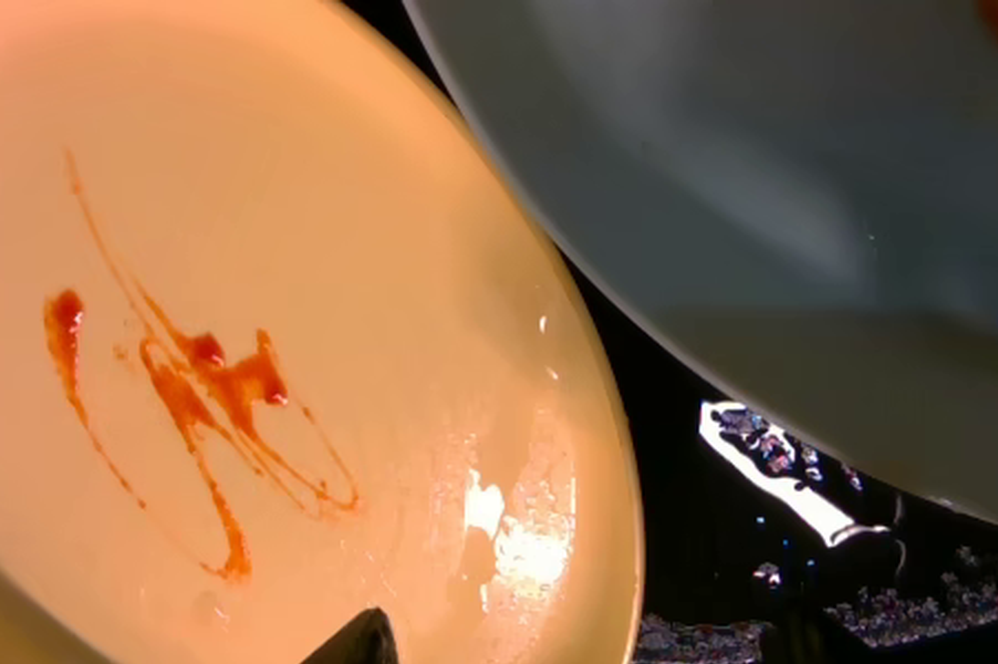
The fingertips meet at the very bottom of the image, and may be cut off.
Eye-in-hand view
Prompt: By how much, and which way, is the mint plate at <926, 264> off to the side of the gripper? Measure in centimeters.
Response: 4.7 centimeters to the right

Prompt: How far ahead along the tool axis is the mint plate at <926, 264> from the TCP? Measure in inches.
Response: roughly 0.8 inches

